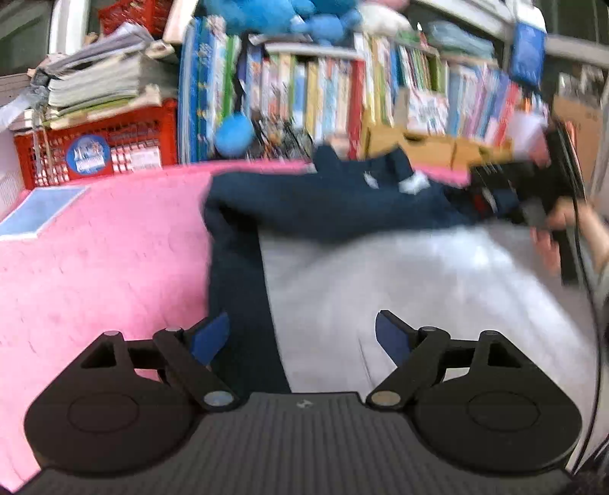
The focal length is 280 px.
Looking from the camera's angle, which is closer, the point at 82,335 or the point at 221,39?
the point at 82,335

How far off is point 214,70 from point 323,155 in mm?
241

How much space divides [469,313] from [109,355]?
0.231 meters

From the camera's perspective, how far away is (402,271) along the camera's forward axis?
235mm

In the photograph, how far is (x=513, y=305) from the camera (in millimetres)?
201

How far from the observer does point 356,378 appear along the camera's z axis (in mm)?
148

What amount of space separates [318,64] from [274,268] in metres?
0.439

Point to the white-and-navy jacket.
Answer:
(400, 274)

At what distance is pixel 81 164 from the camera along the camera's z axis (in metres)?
0.386

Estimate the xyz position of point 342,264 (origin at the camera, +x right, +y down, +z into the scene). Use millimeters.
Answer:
(33, 16, 239)

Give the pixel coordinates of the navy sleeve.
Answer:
(335,206)

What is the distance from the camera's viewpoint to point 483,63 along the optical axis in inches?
19.90

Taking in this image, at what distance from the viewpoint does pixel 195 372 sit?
0.223 ft

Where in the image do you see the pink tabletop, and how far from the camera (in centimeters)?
(103,251), 24.1 centimeters

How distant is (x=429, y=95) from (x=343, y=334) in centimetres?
55.5

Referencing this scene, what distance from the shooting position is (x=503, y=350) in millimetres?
72

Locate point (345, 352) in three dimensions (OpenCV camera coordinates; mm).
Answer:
(25, 65, 164)

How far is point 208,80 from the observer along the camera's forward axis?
40.2 centimetres

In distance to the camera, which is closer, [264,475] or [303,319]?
[264,475]
